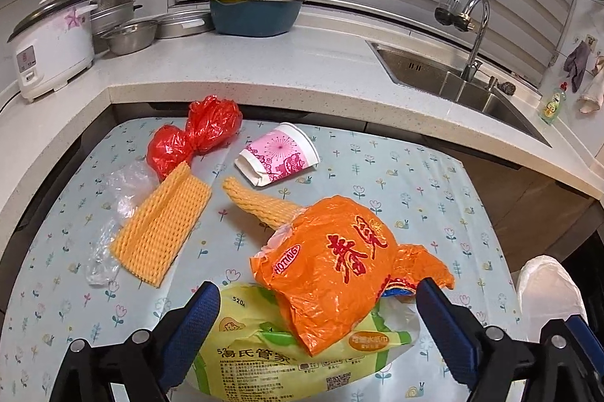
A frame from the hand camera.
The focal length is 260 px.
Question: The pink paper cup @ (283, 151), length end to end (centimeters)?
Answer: Around 9.9 centimeters, longest side.

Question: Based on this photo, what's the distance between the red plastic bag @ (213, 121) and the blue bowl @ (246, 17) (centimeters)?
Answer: About 41.5 centimeters apart.

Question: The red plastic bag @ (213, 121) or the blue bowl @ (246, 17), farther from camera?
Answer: My answer is the blue bowl.

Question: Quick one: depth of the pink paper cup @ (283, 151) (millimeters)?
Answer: Roughly 317 millimeters from the viewpoint.

